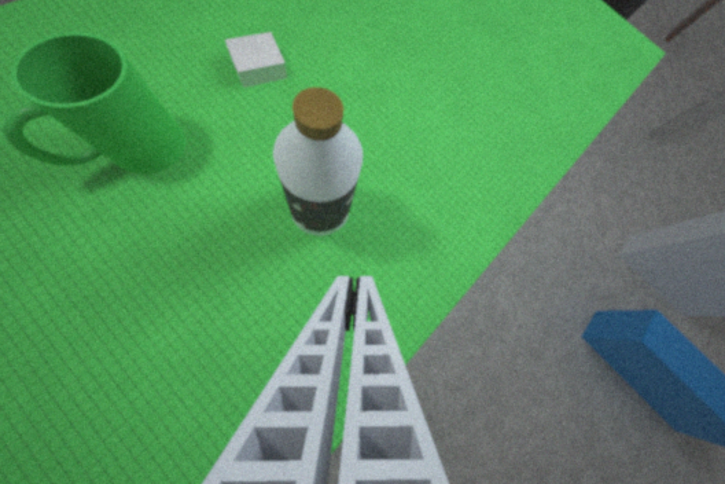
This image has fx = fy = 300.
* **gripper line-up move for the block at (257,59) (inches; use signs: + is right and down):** (-5, -4)
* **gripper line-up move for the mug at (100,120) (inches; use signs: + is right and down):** (-8, -2)
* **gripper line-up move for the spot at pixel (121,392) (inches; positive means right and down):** (-8, 6)
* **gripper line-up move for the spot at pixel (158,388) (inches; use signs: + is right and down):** (-7, 6)
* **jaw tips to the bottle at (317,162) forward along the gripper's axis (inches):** 4
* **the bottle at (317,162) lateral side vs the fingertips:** left
